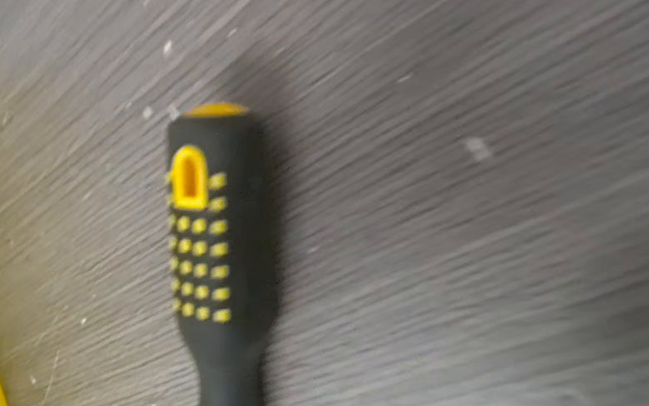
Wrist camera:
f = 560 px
Give a pixel on the screwdriver, and its distance along the optical axis in centimeters.
x=228, y=397, 16cm

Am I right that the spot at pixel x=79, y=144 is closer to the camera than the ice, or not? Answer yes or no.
not in frame

Judging from the image, how far is the spot at pixel x=517, y=60 from the spot at pixel x=64, y=206 in centimeters? No need to be exact. Just the number.
17

need distance the spot at pixel x=119, y=236 to the dotted handle near x=218, y=255
(in centimeters) No need to be exact. Just the number.
7

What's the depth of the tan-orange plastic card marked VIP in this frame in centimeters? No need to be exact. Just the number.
tan-orange plastic card marked VIP not found

